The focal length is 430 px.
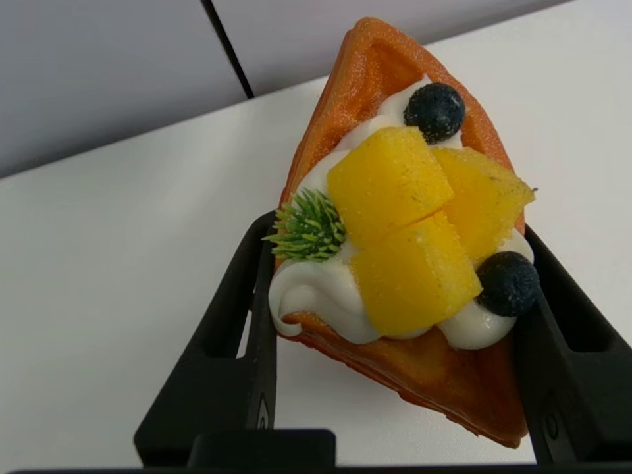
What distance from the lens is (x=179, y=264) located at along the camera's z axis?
0.576ft

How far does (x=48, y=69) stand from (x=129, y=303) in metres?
0.09

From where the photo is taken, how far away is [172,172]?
0.600ft

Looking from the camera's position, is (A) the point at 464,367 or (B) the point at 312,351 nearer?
(A) the point at 464,367

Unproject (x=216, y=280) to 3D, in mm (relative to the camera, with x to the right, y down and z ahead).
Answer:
(-39, 17, 173)

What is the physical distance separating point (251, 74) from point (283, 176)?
0.05 metres

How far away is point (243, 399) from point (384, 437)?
0.328 ft

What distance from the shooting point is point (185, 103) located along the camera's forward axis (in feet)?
0.61

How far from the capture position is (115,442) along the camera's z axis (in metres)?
0.17

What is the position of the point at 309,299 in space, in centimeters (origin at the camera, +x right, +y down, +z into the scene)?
(-0.1, 1.3, 9.2)

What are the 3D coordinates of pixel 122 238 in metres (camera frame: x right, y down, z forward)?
(-0.077, 0.001, 0.179)

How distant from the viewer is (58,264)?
0.18 meters

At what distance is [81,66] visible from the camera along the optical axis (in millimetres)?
153

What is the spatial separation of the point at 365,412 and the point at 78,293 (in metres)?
0.12

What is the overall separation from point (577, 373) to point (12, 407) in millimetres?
193

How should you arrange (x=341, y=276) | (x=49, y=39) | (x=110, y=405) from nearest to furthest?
(x=341, y=276)
(x=49, y=39)
(x=110, y=405)

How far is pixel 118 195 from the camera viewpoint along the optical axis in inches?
7.20

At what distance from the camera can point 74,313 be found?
0.17m

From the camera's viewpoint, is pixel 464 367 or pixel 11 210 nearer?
pixel 464 367

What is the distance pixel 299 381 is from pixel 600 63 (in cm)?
18.8

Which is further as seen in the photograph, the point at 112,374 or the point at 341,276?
the point at 112,374

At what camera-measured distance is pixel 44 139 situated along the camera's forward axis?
0.602 feet

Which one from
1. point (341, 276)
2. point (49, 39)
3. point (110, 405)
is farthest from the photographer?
point (110, 405)
